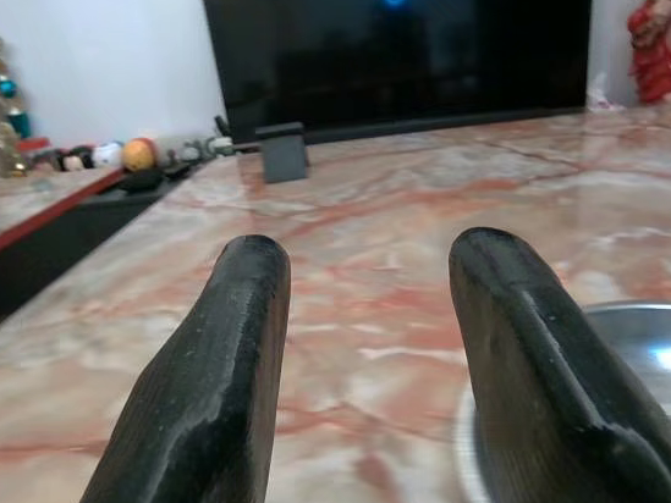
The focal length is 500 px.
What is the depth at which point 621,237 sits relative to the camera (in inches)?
15.55

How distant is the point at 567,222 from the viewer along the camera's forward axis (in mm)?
435

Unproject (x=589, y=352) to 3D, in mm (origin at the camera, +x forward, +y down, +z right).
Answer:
(63, 13, 32)

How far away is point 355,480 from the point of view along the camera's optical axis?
8.52 inches

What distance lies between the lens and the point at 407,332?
0.317 metres

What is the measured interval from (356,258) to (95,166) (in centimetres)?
150.1

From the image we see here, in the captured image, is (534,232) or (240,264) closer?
(240,264)

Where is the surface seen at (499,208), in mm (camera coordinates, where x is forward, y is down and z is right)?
(490, -43, 163)

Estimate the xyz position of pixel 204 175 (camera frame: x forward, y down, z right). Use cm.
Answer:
(81.7, -12.6, -21.6)

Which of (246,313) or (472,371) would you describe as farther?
(472,371)

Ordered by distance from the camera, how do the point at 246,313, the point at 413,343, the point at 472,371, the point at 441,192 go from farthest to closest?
the point at 441,192 → the point at 413,343 → the point at 472,371 → the point at 246,313

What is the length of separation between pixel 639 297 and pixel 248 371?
1.051 ft

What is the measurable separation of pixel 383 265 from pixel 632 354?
0.203 meters

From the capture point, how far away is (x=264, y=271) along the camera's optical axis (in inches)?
3.33

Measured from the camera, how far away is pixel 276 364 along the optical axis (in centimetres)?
8.0

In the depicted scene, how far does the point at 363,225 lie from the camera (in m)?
0.500

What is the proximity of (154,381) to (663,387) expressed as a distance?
23.9 centimetres

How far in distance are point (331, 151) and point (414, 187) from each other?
287 mm

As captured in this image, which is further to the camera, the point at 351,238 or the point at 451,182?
the point at 451,182

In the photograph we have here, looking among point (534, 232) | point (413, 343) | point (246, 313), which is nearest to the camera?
point (246, 313)

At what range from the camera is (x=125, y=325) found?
373mm

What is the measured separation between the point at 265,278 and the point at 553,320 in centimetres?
4.4

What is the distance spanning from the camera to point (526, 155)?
64.8cm
